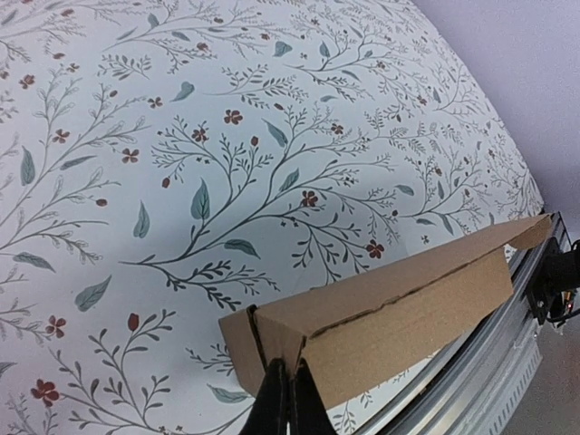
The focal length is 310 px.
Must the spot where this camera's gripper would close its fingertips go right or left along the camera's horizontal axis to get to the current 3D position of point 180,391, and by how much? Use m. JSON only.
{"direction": "left", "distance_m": 0.069}

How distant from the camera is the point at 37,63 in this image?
0.649ft

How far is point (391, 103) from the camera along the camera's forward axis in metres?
0.35

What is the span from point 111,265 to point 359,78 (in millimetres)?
327

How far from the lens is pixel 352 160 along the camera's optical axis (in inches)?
11.39

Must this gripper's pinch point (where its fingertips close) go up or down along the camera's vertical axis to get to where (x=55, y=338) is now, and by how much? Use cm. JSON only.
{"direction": "down", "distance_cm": 2.8}

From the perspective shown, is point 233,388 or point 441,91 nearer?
point 233,388

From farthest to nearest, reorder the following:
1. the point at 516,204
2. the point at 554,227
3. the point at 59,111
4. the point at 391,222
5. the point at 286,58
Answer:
1. the point at 554,227
2. the point at 516,204
3. the point at 286,58
4. the point at 391,222
5. the point at 59,111

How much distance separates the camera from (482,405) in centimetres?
25.0

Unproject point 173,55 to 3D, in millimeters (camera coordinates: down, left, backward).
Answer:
(-149, 108, -255)

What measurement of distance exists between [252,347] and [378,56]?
0.41 meters

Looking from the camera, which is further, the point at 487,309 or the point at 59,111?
the point at 59,111

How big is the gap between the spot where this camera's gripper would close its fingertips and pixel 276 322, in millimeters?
18

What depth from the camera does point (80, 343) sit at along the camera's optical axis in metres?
0.15

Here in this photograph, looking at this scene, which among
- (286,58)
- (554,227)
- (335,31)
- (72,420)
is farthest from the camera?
(554,227)

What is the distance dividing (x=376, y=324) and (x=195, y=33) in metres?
0.31

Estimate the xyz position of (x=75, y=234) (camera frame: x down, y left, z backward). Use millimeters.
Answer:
(15, 143, -176)

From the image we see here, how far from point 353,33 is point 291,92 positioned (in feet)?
0.61

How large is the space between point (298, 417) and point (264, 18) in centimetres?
38.5

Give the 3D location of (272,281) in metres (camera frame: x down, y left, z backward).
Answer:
(0.049, 0.011, -0.219)

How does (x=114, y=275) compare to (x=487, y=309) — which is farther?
(x=114, y=275)

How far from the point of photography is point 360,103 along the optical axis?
32.6cm

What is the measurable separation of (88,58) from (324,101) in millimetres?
239

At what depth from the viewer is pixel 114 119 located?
213 mm

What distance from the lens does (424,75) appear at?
419 millimetres

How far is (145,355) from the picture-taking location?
168 mm

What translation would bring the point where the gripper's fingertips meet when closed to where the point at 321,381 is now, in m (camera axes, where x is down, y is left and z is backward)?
(0.015, -0.013, -0.018)
